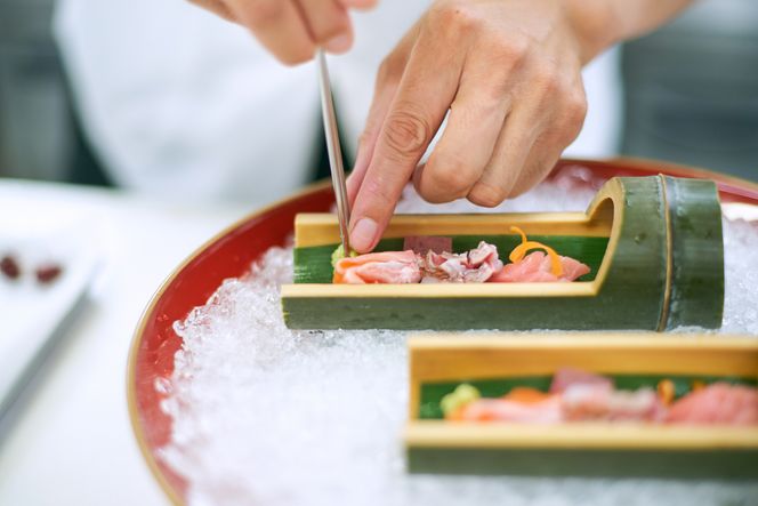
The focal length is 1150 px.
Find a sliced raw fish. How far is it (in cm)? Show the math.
Position in the image: (511, 411)
Opposite edges: (451, 417), (559, 410)
Span in the image = √((559 − 451)² + (417 − 410)²) = 108 px
True span ≈ 4.3 cm
Depth = focal length × true span ÷ span in the image = 1150 × 4.3 ÷ 108 = 45.8 cm
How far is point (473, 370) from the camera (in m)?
0.464
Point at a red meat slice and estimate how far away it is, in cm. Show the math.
Position in the image: (539, 270)
Opposite edges: (489, 279), (588, 267)
Span in the image = √((588 − 489)² + (279 − 267)²) = 100 px
True span ≈ 4.5 cm
Depth = focal length × true span ÷ span in the image = 1150 × 4.5 ÷ 100 = 51.8 cm
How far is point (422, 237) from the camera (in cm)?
54.5
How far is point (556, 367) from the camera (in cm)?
46.5
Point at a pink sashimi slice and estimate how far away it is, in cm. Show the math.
Position in the image: (610, 404)
Opposite edges: (562, 401), (663, 407)
Span in the image = √((663 − 562)² + (407 − 401)²) = 101 px
True span ≈ 4.0 cm
Depth = focal length × true span ÷ span in the image = 1150 × 4.0 ÷ 101 = 45.5 cm
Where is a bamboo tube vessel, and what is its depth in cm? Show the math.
Position in the image: (607, 238)
Opposite edges: (282, 292), (720, 251)
Span in the image = √((720 − 282)² + (292 − 251)²) = 440 px
True span ≈ 19.2 cm
Depth = focal length × true span ÷ span in the image = 1150 × 19.2 ÷ 440 = 50.2 cm
